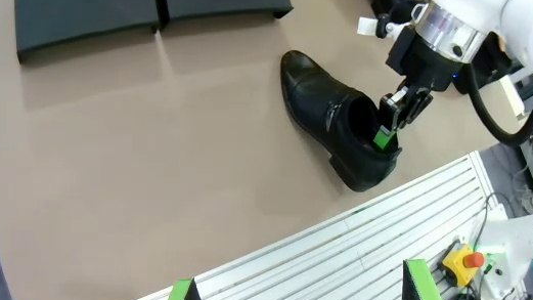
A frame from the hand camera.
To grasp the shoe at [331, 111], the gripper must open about 10.3 cm.
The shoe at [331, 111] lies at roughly 54.1 cm from the camera.
